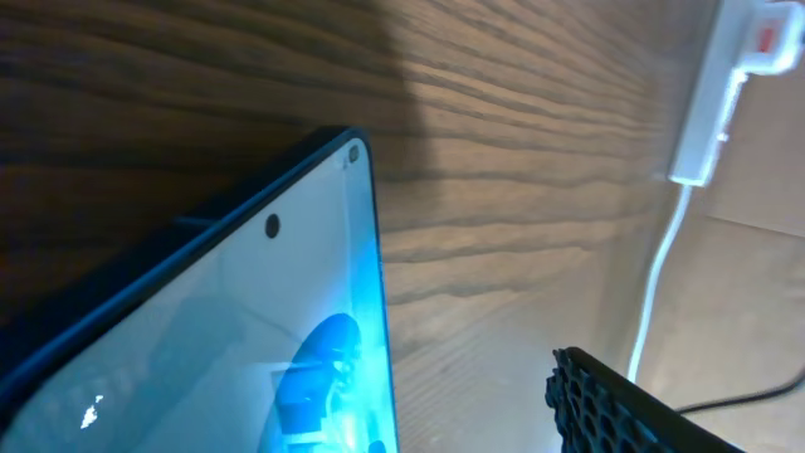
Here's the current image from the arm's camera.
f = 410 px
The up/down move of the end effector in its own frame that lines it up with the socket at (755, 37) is 0.07 metres up.
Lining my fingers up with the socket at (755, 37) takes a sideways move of 0.28 metres right.
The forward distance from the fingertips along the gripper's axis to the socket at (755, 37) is 0.29 metres.
